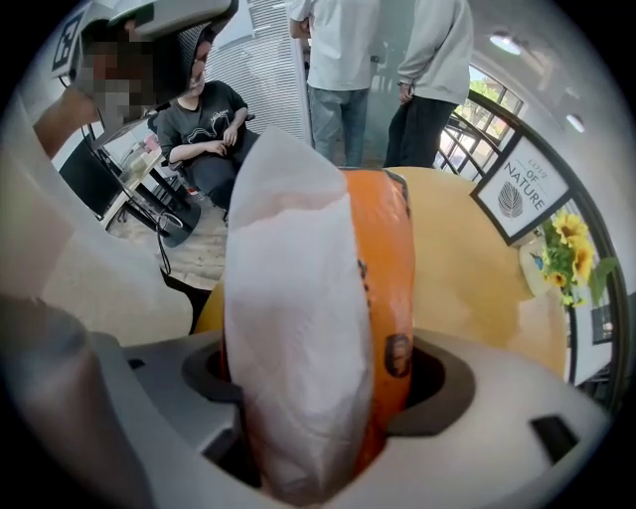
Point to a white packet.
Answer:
(293,329)

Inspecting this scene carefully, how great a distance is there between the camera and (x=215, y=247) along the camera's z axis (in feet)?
3.69

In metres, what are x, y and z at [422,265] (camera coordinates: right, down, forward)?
(0.158, 0.019, 0.199)

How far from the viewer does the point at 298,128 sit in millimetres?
1046

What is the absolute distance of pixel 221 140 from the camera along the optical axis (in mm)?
689

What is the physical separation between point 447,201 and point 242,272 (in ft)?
1.21

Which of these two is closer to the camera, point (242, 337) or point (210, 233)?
point (242, 337)

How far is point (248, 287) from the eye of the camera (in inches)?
2.67

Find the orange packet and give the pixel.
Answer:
(388, 268)

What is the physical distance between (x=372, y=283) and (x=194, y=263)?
1.50 meters

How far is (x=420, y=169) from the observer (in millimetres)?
281

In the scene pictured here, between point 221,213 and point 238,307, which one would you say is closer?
point 238,307

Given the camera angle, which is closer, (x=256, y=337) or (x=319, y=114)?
(x=256, y=337)

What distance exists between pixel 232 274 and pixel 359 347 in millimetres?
72

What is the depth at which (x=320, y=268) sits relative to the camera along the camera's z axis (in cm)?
7.1

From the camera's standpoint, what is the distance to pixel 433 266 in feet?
0.64

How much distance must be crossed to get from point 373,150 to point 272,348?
6.541 feet

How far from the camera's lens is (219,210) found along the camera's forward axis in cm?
127.9

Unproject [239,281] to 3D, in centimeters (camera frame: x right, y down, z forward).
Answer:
(-3.9, 1.4, 6.9)
